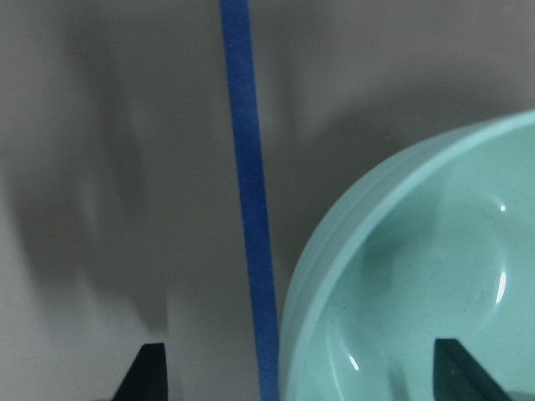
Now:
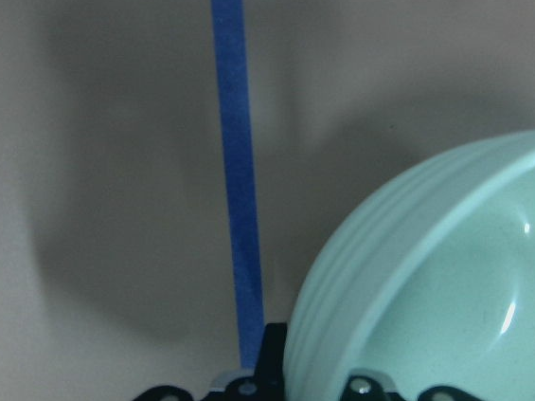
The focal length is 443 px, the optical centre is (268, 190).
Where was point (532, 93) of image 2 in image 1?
[520, 98]
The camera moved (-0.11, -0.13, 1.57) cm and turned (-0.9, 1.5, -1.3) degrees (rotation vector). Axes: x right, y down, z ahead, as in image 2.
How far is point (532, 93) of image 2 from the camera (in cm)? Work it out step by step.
Same point in image 1: (520, 98)
Lens distortion: small
Corrected for the turn = (520, 98) rotated by (0.9, -1.5, 1.3) degrees = (508, 98)
Disparity in x = 508 − 532 = -24 px
Pixels from centre = 508 − 268 = 240 px
Depth = (focal length × move right − pixels from centre × move ahead) / disparity = (443 × (-0.11) − 240 × 1.57) / (-24) = (-48.73 − 376.8) / (-24) = -425.53 / (-24) = 17.7 cm
